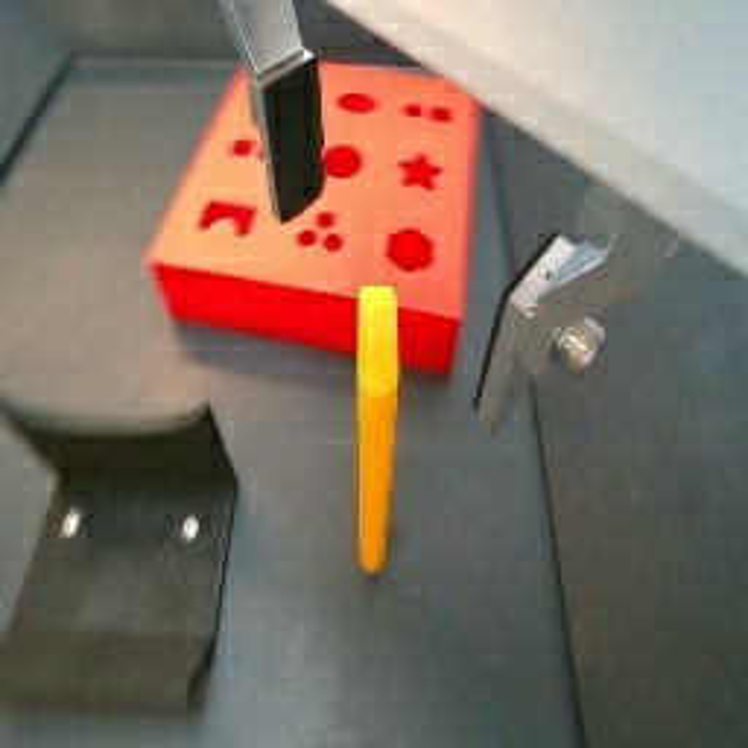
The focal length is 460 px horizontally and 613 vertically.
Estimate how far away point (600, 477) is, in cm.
27.5
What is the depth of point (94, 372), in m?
0.35
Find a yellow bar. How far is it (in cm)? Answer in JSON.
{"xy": [378, 363], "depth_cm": 16.6}
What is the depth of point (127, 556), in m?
0.28
